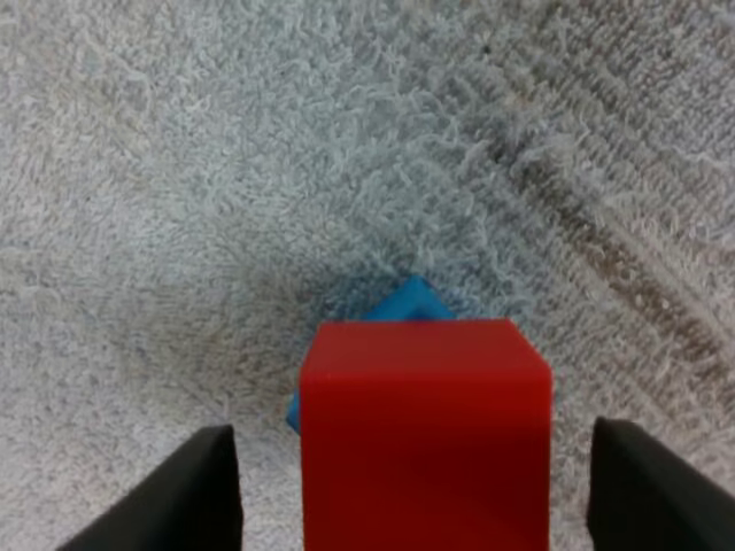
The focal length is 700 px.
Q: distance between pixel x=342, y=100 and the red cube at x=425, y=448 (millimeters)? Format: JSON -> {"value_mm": 101}
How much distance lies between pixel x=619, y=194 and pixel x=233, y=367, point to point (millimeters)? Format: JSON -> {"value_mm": 108}
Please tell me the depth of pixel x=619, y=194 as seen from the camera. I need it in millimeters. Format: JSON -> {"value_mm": 172}
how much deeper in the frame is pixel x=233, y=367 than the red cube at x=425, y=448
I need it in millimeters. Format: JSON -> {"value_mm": 92}
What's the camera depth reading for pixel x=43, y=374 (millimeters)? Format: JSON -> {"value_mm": 187}
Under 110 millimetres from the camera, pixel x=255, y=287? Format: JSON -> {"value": false}
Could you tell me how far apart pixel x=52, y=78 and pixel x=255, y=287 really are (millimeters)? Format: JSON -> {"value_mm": 69}
